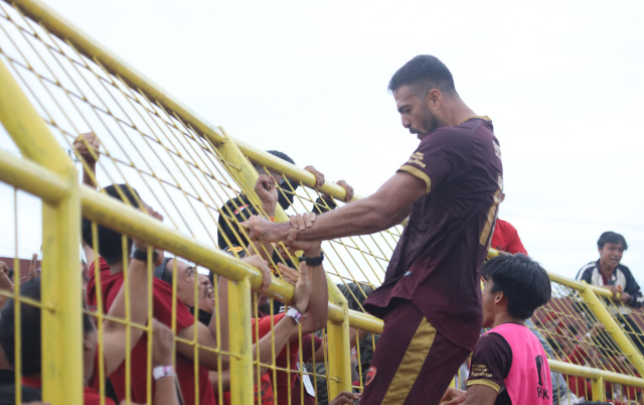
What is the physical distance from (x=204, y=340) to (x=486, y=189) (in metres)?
1.41

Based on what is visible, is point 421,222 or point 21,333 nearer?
point 21,333

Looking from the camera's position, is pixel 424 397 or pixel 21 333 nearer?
pixel 21 333

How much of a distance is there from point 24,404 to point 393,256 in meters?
2.02

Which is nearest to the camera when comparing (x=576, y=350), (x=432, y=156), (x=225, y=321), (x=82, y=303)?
(x=82, y=303)

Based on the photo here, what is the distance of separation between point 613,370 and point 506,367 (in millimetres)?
3011

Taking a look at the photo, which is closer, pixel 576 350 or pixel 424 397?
pixel 424 397

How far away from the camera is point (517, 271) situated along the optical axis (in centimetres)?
432

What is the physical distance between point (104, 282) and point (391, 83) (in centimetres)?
171

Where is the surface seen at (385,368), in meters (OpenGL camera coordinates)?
(0.25, -0.65, -3.37)

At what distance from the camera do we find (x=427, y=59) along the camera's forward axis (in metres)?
4.08

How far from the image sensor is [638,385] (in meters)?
6.19

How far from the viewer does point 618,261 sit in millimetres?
8914

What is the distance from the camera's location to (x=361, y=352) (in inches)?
194

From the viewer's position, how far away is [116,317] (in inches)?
93.9

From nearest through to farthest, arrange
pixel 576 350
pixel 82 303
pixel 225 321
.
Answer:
pixel 82 303, pixel 225 321, pixel 576 350

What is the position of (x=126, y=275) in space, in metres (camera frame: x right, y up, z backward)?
(-0.54, -0.20, -2.33)

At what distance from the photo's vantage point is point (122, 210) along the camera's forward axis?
7.38 ft

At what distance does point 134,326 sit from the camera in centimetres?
236

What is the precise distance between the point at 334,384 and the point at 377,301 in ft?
1.75

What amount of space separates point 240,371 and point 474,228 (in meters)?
1.25

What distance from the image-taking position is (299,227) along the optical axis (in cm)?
350

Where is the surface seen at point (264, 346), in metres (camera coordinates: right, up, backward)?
(-0.23, -0.58, -3.41)
